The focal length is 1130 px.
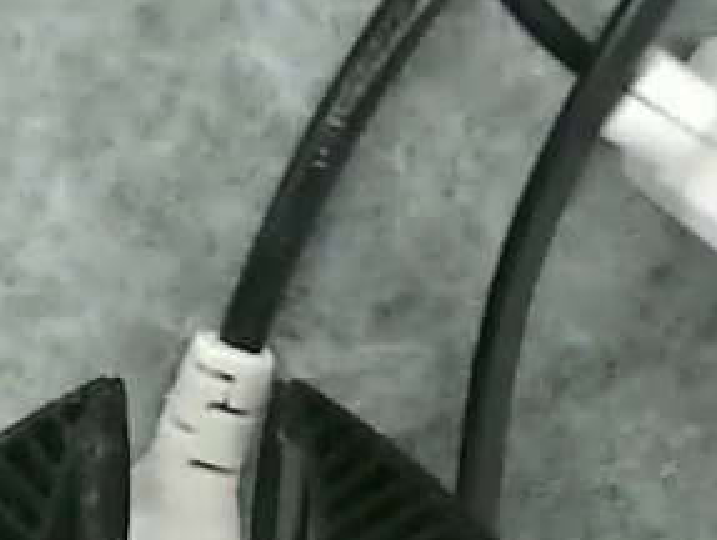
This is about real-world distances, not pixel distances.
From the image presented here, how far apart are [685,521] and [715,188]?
0.054 metres

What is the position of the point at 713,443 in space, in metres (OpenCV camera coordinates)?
(0.045, 0.022, 0.155)

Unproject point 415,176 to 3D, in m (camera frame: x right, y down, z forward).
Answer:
(0.007, -0.011, 0.132)

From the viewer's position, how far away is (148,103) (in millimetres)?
123

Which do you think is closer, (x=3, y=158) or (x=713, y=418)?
(x=3, y=158)

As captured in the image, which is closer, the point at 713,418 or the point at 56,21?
the point at 56,21

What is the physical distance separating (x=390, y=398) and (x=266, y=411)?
0.052 ft

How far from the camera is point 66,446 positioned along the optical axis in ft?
0.377

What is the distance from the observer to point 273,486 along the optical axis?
0.395 ft

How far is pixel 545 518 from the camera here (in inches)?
6.11

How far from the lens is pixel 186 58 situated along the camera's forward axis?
0.122 meters

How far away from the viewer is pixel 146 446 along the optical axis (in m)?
0.141

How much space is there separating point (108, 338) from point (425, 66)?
0.049 meters

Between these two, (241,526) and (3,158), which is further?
(241,526)

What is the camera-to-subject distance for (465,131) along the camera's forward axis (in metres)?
0.131

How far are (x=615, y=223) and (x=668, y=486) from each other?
0.038 m

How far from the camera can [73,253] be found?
12.8 centimetres

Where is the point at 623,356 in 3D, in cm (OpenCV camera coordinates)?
(3.2, 1.1, 14.7)

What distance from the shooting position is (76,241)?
0.419 ft
